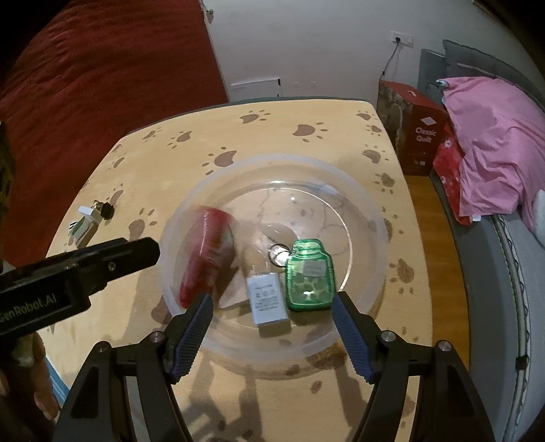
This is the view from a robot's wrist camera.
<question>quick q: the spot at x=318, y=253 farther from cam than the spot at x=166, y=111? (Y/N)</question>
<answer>N.</answer>
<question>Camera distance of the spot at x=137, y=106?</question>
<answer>I'd say 0.578 m.</answer>
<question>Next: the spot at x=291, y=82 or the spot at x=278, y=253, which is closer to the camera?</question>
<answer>The spot at x=278, y=253, I think.</answer>
